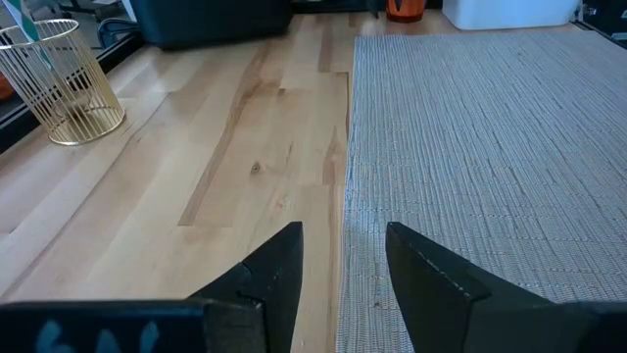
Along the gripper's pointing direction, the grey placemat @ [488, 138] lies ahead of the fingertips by 20 cm.
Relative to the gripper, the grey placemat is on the right.
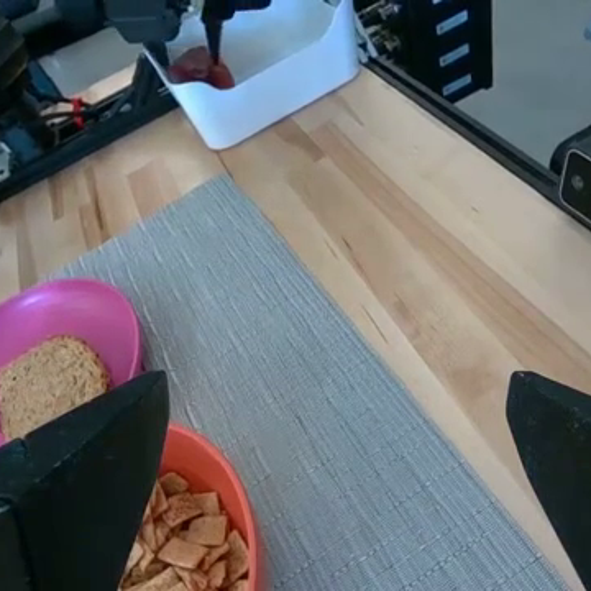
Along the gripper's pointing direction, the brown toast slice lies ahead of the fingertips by 24 cm.
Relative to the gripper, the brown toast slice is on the left.
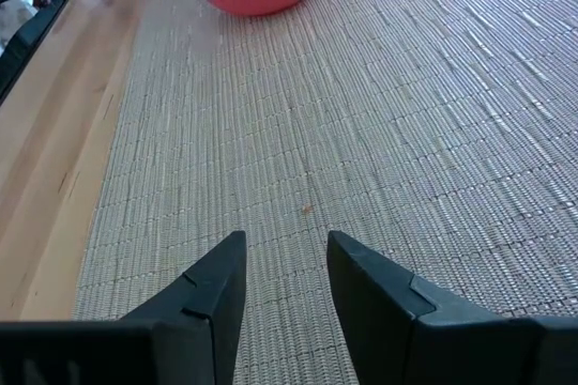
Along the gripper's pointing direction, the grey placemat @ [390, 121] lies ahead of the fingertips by 9 cm.
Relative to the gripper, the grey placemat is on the right.
